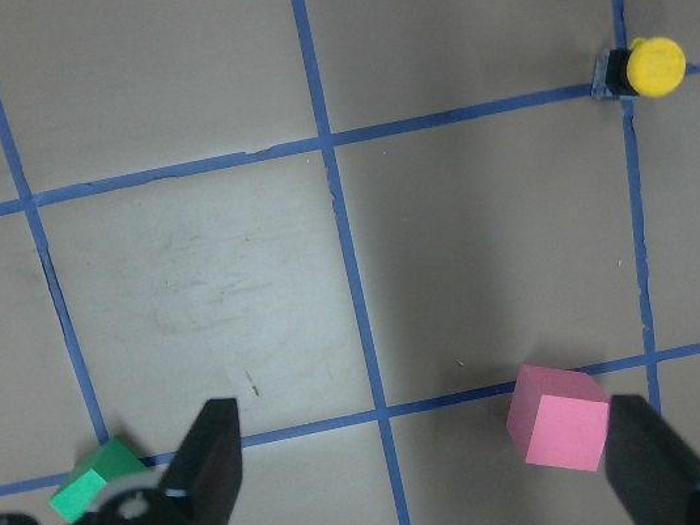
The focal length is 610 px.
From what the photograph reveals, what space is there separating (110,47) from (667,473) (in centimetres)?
46.6

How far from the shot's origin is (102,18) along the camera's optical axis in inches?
17.92

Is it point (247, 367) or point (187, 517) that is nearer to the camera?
point (187, 517)

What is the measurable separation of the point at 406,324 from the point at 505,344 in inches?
3.44

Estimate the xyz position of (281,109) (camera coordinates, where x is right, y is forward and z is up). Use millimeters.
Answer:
(-52, 470, 117)

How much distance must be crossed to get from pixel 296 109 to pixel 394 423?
276 mm

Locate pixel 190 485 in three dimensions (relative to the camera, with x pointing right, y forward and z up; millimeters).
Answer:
(-28, 111, -40)

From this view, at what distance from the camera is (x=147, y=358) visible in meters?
0.52

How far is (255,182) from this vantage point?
48.3 cm

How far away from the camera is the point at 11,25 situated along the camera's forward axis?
456 millimetres

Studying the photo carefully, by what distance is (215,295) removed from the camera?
0.50m

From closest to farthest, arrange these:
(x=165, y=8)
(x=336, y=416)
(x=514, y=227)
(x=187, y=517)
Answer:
(x=187, y=517) → (x=165, y=8) → (x=514, y=227) → (x=336, y=416)

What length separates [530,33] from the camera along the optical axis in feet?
1.50

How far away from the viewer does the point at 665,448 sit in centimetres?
11.4

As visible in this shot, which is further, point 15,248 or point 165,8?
point 15,248

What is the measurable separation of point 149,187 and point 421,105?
22.1 centimetres

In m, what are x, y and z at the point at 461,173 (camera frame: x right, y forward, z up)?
(0.088, 0.482, 0.071)

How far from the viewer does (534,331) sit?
51.3cm

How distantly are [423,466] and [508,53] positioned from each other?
355mm

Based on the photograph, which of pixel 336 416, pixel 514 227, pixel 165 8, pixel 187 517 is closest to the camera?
pixel 187 517

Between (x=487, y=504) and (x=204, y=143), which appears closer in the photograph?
(x=204, y=143)

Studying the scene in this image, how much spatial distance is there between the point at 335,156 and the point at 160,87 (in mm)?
141

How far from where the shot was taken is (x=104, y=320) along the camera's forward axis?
509mm
